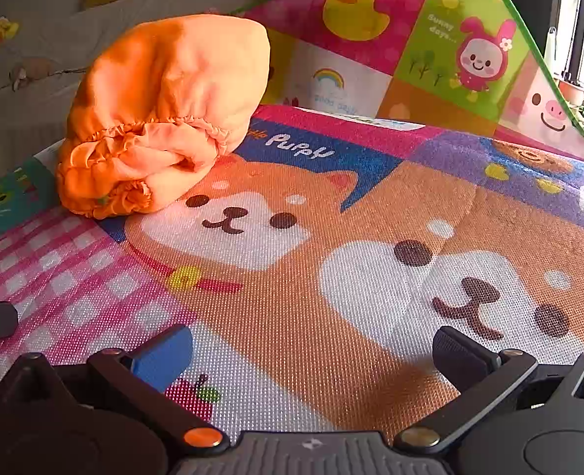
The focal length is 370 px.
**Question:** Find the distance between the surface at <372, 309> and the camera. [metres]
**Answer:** 0.167 m

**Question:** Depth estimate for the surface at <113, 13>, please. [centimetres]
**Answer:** 121.3 cm

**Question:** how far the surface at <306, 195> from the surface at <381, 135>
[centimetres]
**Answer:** 11.8 cm

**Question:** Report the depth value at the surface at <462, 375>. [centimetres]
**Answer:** 10.0 cm

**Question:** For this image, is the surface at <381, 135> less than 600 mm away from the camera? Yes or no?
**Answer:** yes

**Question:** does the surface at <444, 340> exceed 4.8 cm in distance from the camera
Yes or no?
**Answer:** yes

